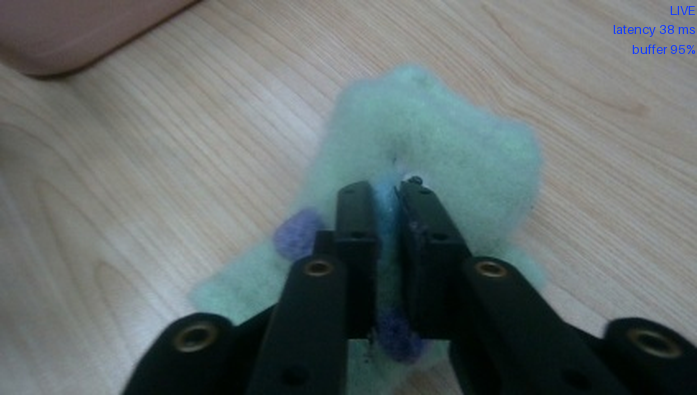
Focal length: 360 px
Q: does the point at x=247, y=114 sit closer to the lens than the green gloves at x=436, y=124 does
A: no
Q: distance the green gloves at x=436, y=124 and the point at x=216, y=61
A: Around 134 millimeters.
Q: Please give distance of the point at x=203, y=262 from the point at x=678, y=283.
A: Roughly 187 millimeters in a straight line.
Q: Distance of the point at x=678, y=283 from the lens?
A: Roughly 140 millimeters.
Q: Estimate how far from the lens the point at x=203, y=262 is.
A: Depth: 139 millimeters.
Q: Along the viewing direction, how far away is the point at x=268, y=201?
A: Maybe 150 millimeters.
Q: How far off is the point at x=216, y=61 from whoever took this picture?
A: It's 179 millimeters away.
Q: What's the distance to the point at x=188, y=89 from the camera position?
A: 172 millimeters from the camera.
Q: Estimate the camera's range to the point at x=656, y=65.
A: The point at x=656, y=65 sits about 186 millimeters away.
